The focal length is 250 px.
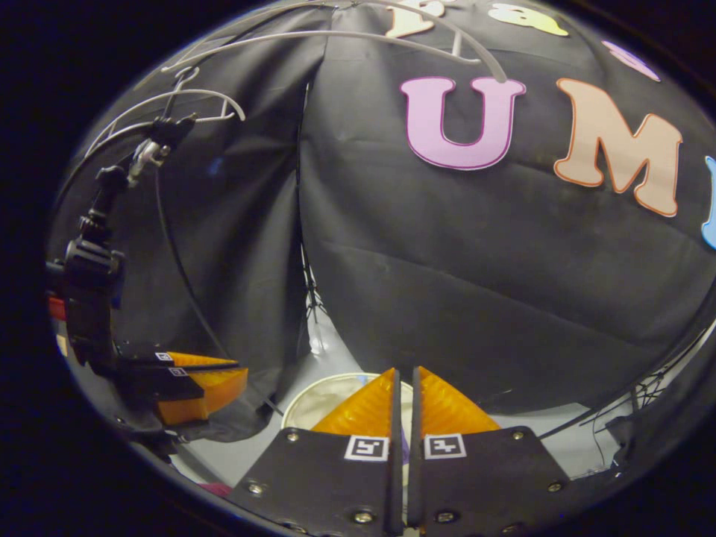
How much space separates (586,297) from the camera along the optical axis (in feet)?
1.132

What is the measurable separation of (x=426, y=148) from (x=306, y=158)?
15.15 inches

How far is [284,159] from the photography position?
0.649 metres

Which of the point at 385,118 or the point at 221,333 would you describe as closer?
the point at 385,118

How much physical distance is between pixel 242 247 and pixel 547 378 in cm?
103.7

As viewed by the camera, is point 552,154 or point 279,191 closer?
point 552,154

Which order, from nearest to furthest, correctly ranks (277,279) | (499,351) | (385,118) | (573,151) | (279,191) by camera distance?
(573,151)
(385,118)
(499,351)
(279,191)
(277,279)

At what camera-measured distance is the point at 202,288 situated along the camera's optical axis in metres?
0.612

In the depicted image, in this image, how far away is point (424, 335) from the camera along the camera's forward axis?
2.208 ft

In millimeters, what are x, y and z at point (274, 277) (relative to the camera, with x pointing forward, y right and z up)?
(792, -293, -35)

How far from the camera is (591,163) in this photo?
23.8 centimetres

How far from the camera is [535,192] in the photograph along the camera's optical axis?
13.74 inches

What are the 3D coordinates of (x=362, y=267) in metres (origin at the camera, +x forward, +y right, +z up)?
(0.698, 0.011, 0.004)

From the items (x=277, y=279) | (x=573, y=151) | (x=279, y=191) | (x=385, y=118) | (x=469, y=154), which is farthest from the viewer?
(x=277, y=279)

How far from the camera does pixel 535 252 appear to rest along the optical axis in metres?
0.396

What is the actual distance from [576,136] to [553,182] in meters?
0.131

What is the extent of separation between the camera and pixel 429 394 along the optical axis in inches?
3.72

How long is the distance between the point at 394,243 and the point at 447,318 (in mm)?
273

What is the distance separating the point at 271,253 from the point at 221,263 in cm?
17.5

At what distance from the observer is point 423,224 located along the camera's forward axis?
20.91 inches

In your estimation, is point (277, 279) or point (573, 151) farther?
point (277, 279)

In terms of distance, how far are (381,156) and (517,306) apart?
53.3 cm

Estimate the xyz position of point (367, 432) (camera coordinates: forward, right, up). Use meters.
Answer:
(0.071, 0.000, -0.070)
